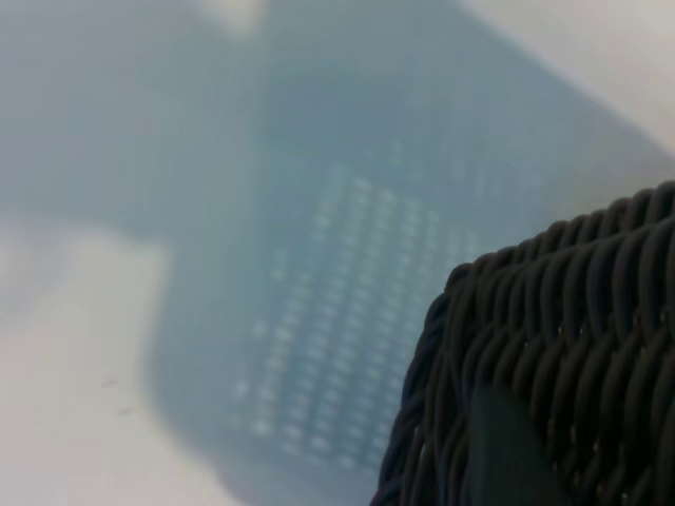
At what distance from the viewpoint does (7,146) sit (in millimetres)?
145

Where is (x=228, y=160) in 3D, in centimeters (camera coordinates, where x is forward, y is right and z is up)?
(16.2, -3.4, 2.3)

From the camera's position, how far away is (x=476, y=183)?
187 millimetres

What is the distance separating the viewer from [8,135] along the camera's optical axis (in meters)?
0.15

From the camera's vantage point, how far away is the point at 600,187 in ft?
0.67

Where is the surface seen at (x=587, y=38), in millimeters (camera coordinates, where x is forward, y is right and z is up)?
(205, 91, 75)

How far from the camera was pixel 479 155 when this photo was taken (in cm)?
18.8

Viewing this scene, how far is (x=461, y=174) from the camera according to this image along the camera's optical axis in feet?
0.61

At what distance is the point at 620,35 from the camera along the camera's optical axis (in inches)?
8.15

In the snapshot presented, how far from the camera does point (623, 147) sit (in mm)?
207

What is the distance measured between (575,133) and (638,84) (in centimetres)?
3.6

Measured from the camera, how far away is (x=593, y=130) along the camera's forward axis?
0.671 feet

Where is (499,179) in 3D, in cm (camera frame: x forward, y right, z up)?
(19.0, 5.4, 2.1)

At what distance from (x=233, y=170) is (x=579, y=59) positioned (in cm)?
13.6
